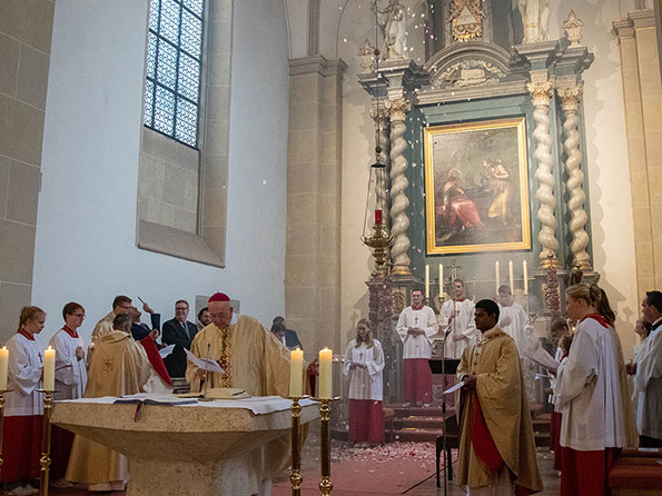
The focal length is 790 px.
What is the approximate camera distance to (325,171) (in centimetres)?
1312

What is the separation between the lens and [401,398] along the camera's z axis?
11.7 metres

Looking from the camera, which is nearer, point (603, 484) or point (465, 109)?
point (603, 484)

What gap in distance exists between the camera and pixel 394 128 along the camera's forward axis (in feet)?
41.6

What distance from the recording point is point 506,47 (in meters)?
12.5

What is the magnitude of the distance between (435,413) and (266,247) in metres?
3.63

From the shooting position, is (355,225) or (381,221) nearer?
(381,221)

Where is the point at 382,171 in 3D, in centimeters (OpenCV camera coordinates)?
(83, -123, 1275)

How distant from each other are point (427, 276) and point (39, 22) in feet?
20.4

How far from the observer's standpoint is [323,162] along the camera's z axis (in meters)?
13.2

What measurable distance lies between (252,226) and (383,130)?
272 cm

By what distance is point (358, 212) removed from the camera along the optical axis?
13.1 meters

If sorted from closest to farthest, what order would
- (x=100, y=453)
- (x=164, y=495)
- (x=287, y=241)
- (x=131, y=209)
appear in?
(x=164, y=495)
(x=100, y=453)
(x=131, y=209)
(x=287, y=241)

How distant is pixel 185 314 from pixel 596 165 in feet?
21.9

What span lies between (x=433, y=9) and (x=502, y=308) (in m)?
5.34

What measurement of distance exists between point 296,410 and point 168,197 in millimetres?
7375

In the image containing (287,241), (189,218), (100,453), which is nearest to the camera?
(100,453)

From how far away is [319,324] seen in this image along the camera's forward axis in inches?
497

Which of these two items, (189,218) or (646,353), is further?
(189,218)

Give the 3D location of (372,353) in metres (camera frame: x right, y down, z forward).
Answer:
(0.54, 1.38, 10.46)

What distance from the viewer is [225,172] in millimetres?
11245

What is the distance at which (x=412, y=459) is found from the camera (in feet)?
29.1

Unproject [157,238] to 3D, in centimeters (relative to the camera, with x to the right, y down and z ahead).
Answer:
(-215, -12, 988)
